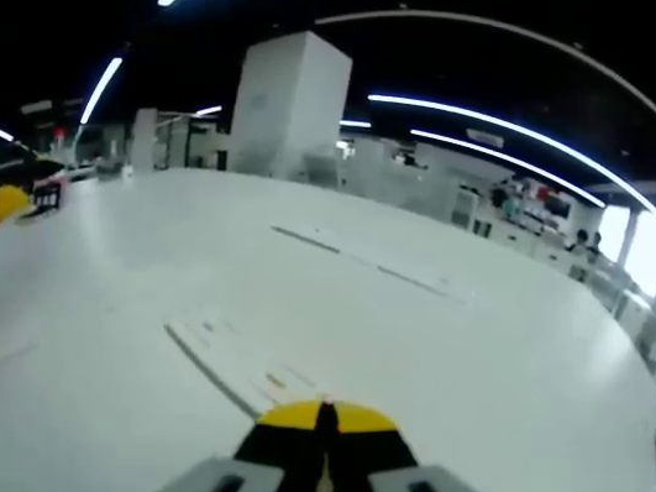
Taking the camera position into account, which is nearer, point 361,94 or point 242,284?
point 242,284

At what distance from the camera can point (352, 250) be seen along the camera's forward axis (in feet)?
1.192

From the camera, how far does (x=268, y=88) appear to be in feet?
8.932

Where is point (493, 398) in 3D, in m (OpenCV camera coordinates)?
(0.115, 0.099, 0.127)

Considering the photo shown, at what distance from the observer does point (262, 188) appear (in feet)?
2.745

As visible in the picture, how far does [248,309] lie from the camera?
18.7 centimetres

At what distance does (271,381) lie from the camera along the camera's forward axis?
12.4cm

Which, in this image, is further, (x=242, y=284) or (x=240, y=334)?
(x=242, y=284)

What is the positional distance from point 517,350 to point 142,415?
0.961 ft

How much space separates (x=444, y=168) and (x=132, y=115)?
290.58 inches

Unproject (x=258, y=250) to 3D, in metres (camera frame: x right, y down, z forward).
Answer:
(-0.084, 0.004, 0.309)

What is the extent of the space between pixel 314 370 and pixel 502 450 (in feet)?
0.416

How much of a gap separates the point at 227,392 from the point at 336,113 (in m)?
3.715

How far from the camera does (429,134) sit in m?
5.187

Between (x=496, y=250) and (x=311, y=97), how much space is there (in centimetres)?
291.5

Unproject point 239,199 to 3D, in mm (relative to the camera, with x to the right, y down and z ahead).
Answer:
(-217, -119, 609)

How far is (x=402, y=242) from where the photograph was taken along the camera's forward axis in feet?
1.499

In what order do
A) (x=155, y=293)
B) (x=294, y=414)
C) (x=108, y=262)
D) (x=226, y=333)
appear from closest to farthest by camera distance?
(x=294, y=414) < (x=226, y=333) < (x=155, y=293) < (x=108, y=262)

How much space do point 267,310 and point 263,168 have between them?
2.969 meters

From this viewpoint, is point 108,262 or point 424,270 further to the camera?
point 424,270

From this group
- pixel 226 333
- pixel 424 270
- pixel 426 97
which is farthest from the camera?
pixel 426 97

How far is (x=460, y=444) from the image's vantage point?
0.308 feet

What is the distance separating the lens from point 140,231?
0.310 metres
